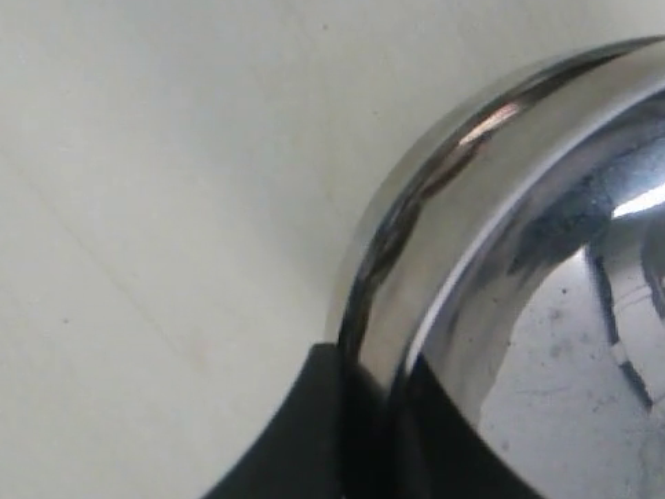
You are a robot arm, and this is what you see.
Query: Is the spot at x=220, y=55 nearer the camera than the spot at x=489, y=279, or is it the reverse?
Result: the spot at x=489, y=279
Query: Under 100mm from the camera, the spot at x=145, y=319? Reply YES or NO.
Result: NO
Query: Does the spot at x=598, y=392 sit beyond the 300mm mark from the camera? Reply YES or NO.
Result: NO
Query: From the camera's point of view, is the spot at x=35, y=340 more than 330mm away? Reply YES or NO.
Result: NO
Query: Range to the spot at x=145, y=470?
Result: 194mm
Query: Measure how far the spot at x=145, y=319 and the spot at x=598, y=392 are from each other.
Result: 115mm
